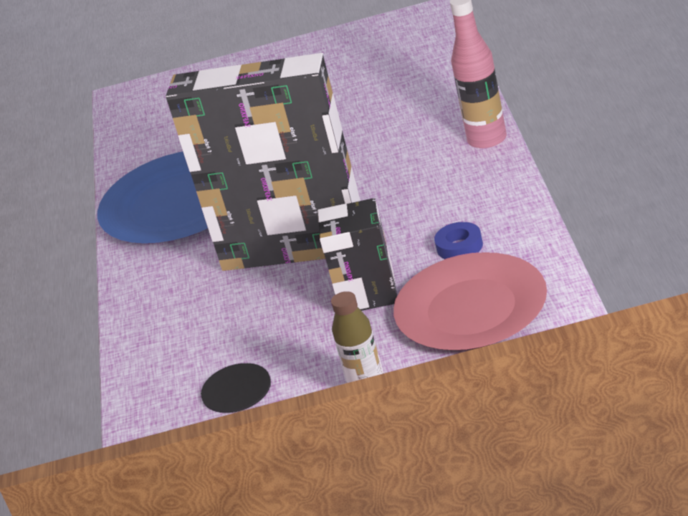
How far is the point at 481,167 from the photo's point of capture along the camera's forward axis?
91.16 inches

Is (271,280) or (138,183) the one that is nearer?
(271,280)

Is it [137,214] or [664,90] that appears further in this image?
[664,90]

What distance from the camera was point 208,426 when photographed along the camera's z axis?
1493 mm

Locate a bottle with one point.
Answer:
(476,81)

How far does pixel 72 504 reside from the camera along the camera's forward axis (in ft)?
4.95

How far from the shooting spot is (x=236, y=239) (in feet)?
7.24

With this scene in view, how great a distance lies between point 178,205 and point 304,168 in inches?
13.50

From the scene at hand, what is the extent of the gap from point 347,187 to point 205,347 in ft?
0.94

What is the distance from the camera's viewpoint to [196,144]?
212.0 centimetres

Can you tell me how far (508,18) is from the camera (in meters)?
4.01

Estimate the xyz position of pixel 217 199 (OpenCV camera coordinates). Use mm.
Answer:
(-172, -80, 2170)

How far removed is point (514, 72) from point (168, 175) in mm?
1505

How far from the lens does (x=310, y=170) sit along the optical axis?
2.13 m

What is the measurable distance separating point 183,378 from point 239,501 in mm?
548

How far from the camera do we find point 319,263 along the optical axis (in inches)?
86.97

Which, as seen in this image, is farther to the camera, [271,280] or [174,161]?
[174,161]

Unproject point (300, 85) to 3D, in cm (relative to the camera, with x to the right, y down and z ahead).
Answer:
(-5.6, -22.2, 204.9)
